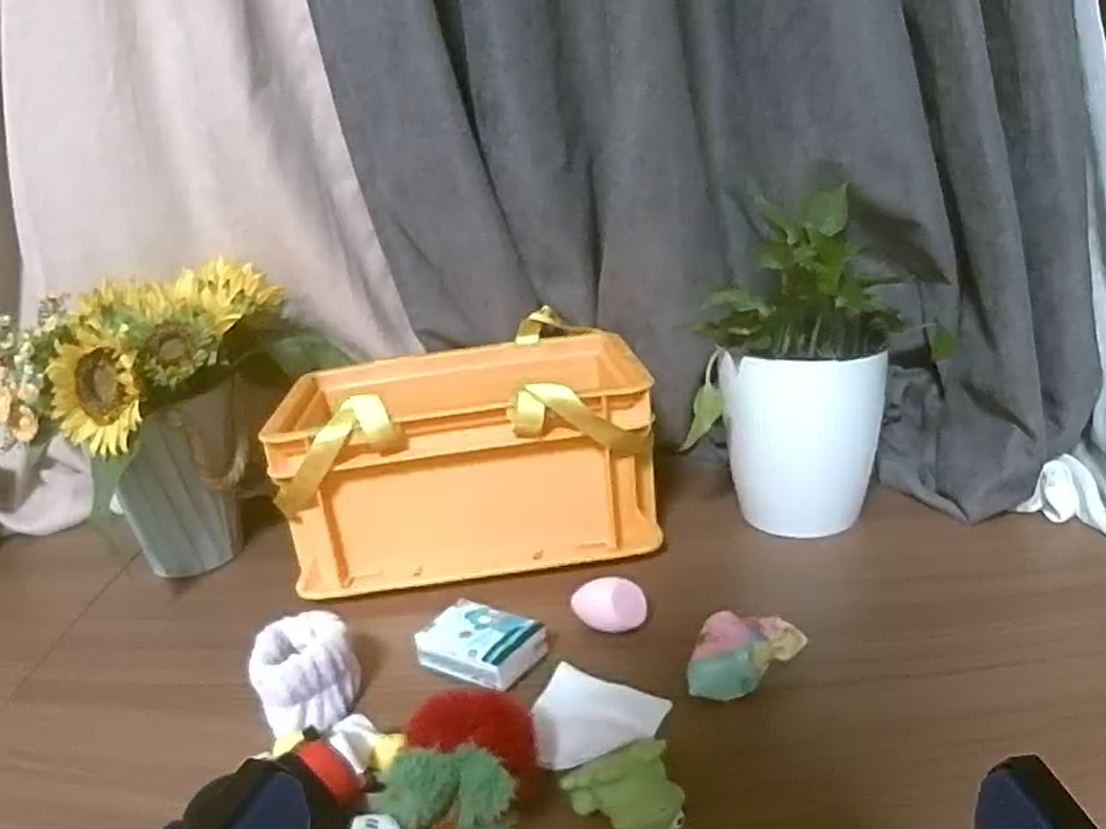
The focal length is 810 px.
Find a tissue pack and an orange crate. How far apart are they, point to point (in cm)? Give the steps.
Tissue pack: pixel (485, 648), depth: about 49.3 cm
Orange crate: pixel (473, 480), depth: about 58.3 cm
Gap across the image: about 11.1 cm
Depth gap = 58.3 - 49.3 = 9.0 cm
Distance = sqrt(gap across the image^2 + depth gap^2) = sqrt(11.1^2 + 9.0^2) = 14.3 cm
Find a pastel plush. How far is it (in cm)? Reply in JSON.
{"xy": [734, 654], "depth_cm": 45.9}
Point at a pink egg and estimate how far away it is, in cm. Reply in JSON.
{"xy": [608, 604], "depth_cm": 53.5}
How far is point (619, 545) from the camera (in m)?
0.63
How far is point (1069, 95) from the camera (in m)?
0.50
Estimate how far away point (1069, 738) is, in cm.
41.3
